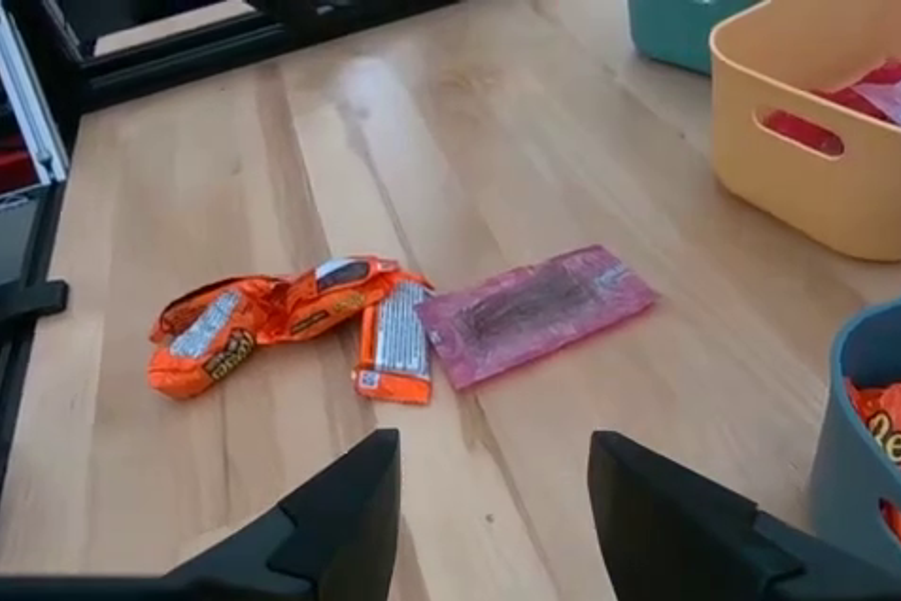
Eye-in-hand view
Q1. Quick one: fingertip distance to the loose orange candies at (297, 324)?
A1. Something like 22.3 cm.

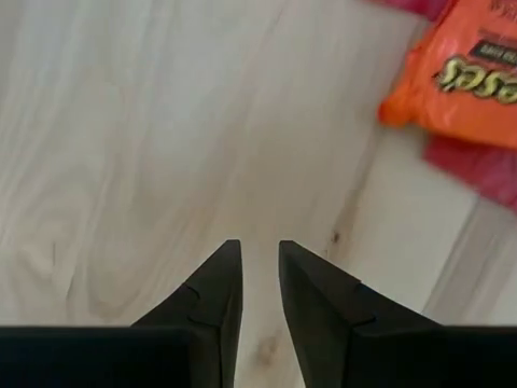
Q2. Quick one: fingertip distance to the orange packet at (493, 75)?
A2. Something like 9.7 cm.

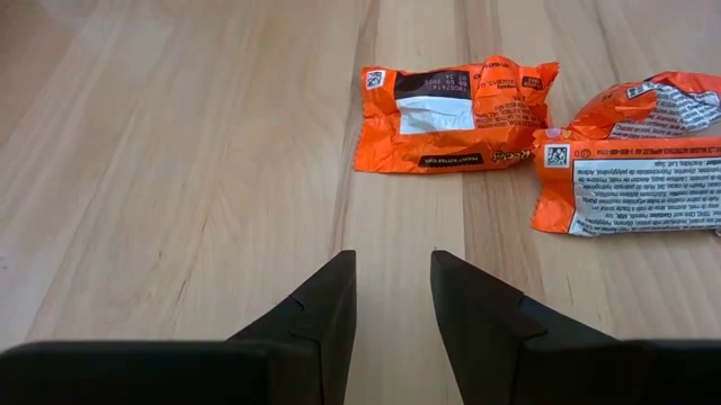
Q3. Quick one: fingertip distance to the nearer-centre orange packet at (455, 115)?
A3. Something like 6.4 cm.

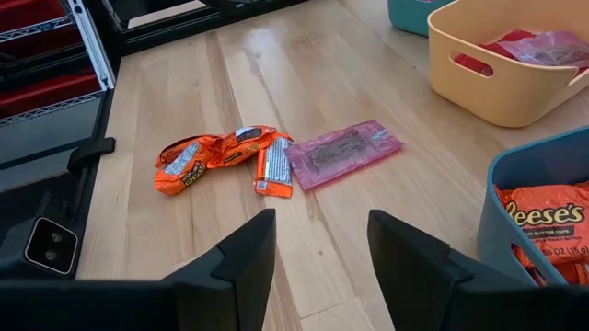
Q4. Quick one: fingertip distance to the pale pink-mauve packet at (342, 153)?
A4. Something like 20.9 cm.

